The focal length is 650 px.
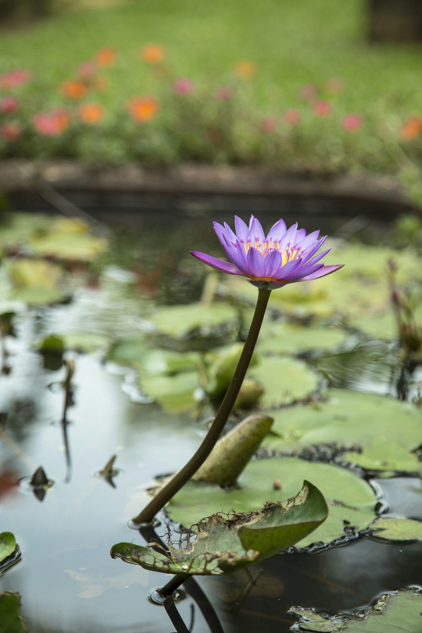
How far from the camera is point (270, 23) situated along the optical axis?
10172mm

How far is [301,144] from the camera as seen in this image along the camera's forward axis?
136 inches

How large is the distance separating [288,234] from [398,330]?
1.09m

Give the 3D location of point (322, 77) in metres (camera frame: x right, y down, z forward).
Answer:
(1.18, -2.55, 6.89)

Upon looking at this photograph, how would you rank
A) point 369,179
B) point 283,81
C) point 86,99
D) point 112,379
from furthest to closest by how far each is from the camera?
point 283,81, point 86,99, point 369,179, point 112,379

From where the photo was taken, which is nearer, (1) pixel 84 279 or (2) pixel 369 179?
(1) pixel 84 279

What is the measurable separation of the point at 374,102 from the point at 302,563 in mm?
5162

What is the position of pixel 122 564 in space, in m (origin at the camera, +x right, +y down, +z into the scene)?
(-0.14, 0.38, 0.99)

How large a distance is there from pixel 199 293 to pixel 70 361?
3.09 ft

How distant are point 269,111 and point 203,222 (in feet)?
5.69

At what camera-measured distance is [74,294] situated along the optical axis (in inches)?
88.1

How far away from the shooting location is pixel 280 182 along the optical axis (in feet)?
10.8

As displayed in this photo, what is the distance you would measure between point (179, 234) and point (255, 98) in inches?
126

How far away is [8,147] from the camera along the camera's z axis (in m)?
3.47

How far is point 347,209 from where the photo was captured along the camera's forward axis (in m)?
3.22

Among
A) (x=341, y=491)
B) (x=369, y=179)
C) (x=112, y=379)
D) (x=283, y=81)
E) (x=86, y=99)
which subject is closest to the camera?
(x=341, y=491)

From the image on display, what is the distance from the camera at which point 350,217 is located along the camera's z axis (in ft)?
10.4

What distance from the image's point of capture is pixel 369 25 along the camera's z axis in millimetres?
8727

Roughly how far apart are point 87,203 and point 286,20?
8393mm

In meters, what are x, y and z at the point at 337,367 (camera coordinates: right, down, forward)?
(0.34, 0.14, 1.72)

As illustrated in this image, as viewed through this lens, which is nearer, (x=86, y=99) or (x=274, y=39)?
(x=86, y=99)

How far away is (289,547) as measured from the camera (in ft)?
3.28

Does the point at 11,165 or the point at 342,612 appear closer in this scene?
the point at 342,612
